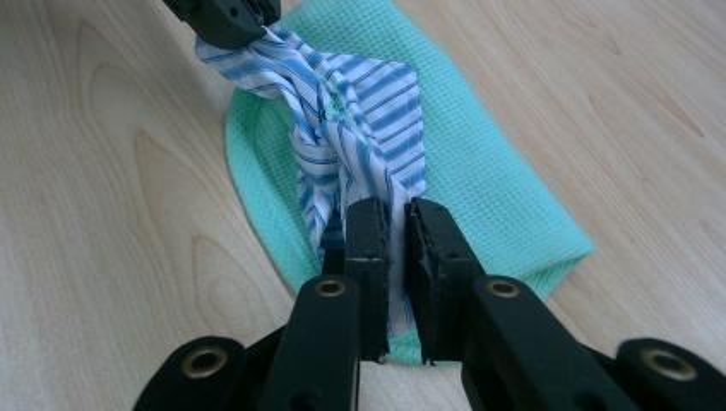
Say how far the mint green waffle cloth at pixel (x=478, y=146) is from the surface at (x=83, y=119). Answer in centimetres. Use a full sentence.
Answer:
distance from the mint green waffle cloth at pixel (x=478, y=146) to the surface at (x=83, y=119) is roughly 17 cm
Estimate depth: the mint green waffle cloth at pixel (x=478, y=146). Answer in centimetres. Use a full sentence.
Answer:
The image puts the mint green waffle cloth at pixel (x=478, y=146) at a depth of 17 cm.
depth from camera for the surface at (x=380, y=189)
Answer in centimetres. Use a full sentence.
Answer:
Seen from the camera, the surface at (x=380, y=189) lies at a depth of 9 cm.
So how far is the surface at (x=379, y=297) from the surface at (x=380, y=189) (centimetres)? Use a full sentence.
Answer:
The distance separating the surface at (x=379, y=297) and the surface at (x=380, y=189) is roughly 3 cm.
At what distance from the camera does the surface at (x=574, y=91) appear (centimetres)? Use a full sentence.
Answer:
In this image, the depth of the surface at (x=574, y=91) is roughly 22 cm.
